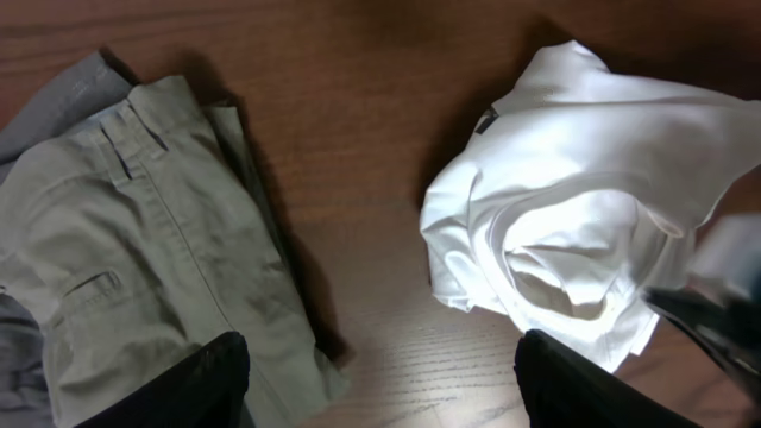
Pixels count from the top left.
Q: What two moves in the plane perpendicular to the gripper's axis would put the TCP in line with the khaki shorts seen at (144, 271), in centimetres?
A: left by 16.7; down by 8.3
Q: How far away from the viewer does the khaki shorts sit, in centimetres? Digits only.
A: 27.0
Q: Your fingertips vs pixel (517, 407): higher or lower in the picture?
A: higher
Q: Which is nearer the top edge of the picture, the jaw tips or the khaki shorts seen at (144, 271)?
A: the khaki shorts seen at (144, 271)
